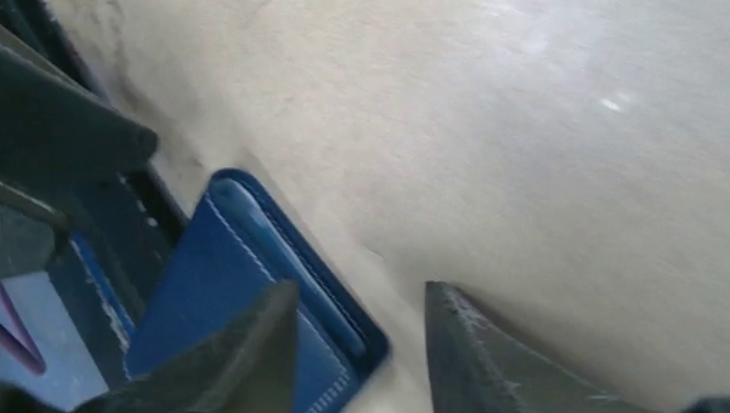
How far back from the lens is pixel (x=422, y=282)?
about 156 mm
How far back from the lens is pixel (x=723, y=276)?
about 107 mm
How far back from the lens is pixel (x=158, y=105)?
about 222 mm
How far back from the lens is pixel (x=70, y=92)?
about 191 mm
